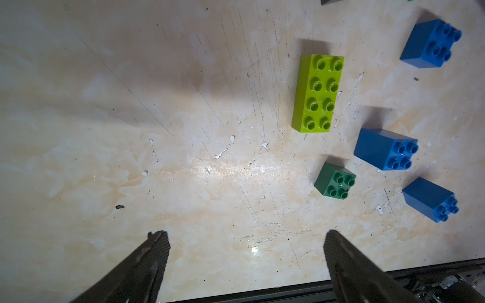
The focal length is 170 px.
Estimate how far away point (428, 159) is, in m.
0.238
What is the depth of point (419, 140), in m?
0.223
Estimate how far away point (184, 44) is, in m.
0.135
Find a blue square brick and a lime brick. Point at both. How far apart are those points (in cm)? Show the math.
Blue square brick: at (430, 199), depth ≈ 22.1 cm
Lime brick: at (320, 68), depth ≈ 14.1 cm
Difference in the image plane ≈ 21.9 cm
Depth difference = 22.1 − 14.1 = 8.0 cm
Total distance = √(difference in the image plane² + depth difference²) = √(21.9² + 8.0²) = 23.3 cm
